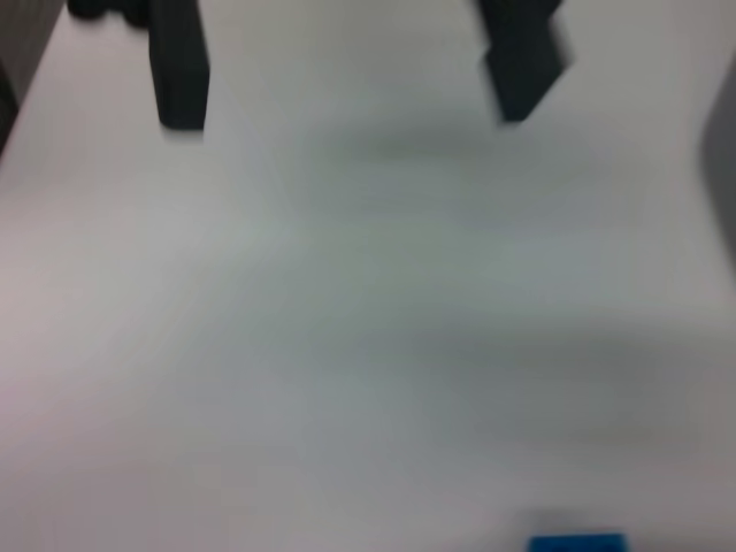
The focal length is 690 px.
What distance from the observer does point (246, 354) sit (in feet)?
0.94

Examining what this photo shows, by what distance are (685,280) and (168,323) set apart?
22.6cm

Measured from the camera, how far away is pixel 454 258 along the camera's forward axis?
1.045 ft

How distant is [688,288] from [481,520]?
0.14 m

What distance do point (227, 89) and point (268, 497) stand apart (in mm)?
237

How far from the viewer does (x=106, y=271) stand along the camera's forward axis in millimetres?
315

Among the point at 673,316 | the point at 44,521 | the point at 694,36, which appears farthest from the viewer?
the point at 694,36

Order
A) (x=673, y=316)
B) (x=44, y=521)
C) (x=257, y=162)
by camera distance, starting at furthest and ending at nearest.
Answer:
(x=257, y=162) > (x=673, y=316) > (x=44, y=521)

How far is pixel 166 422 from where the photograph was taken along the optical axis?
0.887 ft

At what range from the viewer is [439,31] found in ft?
1.40

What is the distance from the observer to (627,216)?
1.093ft

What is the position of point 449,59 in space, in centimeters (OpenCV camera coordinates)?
(4.3, -12.9, 40.9)

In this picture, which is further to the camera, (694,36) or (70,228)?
(694,36)

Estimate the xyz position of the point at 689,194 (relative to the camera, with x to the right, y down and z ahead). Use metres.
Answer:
(0.152, -0.041, 0.340)

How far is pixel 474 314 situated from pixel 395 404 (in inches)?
2.16

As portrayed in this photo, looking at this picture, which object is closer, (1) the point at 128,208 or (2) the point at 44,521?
(2) the point at 44,521

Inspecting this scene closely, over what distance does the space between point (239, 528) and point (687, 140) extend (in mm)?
288

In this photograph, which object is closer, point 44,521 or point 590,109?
point 44,521

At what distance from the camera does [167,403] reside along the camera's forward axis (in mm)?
275

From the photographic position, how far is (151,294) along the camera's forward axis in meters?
0.31

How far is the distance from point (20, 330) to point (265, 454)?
122 millimetres

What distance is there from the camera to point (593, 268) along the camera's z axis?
314 millimetres

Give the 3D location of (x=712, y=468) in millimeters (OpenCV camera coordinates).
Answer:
(123, 69, 258)
